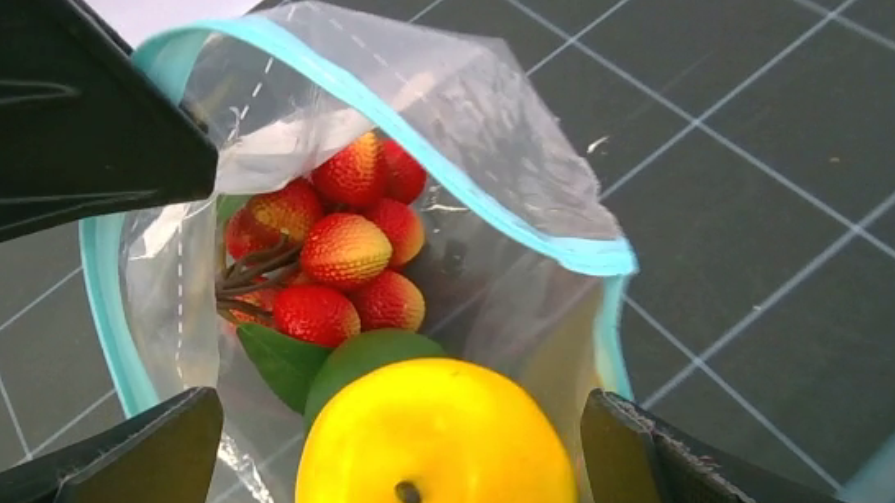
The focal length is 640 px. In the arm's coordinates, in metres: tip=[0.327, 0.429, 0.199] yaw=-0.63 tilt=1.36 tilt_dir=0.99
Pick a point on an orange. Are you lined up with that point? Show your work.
Orange: at (436, 489)
Going straight down, the gripper lands at: (419, 442)
Offset right in the picture ~ 0.005 m
Offset up in the picture ~ -0.011 m
Picture right, in the arm's axes = (cos(yaw), sin(yaw)) = (cos(-0.63), sin(-0.63)) = (0.808, -0.589)
Picture up, in the arm's axes = (-sin(yaw), cos(yaw)) = (0.589, 0.808)
Move = offset right * picture right + offset up * picture up = 0.005 * (0.808, -0.589) + (-0.011) * (0.589, 0.808) = (-0.002, -0.012) m
Target = tip + move = (0.327, 0.429) + (-0.002, -0.012) = (0.325, 0.417) m
Length of the move = sqrt((-0.002)**2 + (-0.012)**2) = 0.012 m
Lined up (within 0.02 m)? 0.012 < 0.02, so yes
